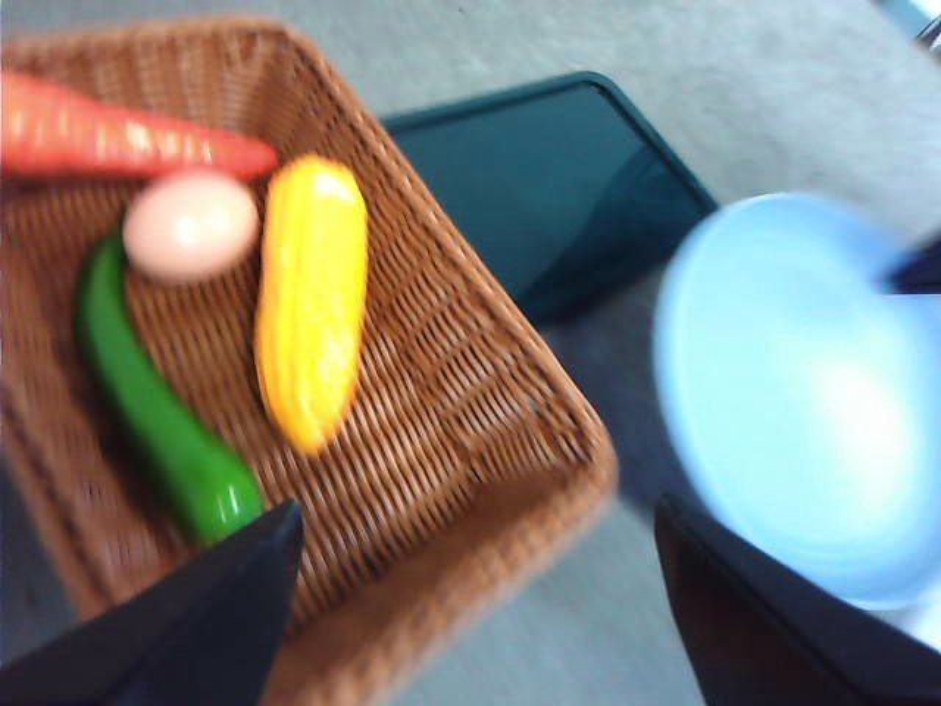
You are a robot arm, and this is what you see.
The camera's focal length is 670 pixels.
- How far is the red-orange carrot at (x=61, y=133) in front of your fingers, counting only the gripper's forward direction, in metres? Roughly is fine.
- approx. 0.18 metres
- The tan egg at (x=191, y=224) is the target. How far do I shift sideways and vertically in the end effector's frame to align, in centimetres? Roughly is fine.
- left: 13 centimetres / up: 2 centimetres
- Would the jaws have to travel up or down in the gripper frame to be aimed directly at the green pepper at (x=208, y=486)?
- down
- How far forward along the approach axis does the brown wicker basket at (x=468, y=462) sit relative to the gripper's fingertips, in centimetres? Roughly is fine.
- approx. 18 centimetres
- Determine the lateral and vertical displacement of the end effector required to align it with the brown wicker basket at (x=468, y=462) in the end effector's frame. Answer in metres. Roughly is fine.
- left: 0.01 metres / down: 0.09 metres
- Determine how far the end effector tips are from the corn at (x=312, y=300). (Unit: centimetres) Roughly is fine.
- approx. 18 centimetres
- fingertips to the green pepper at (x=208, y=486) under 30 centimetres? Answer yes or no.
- yes
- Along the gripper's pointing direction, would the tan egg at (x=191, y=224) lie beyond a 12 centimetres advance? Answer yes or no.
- yes
